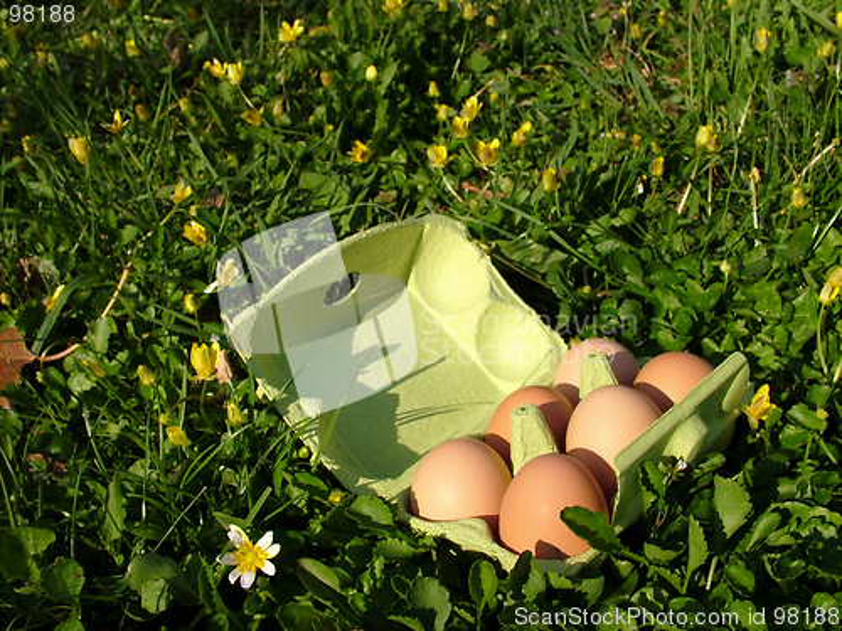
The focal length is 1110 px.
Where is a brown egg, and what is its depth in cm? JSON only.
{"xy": [608, 429], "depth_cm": 47.6}
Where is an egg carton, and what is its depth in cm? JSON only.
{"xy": [435, 372], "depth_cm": 59.3}
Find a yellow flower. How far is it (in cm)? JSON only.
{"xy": [250, 557], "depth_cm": 47.6}
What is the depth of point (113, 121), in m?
0.760
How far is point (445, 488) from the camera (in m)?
0.480
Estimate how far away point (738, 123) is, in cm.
67.9
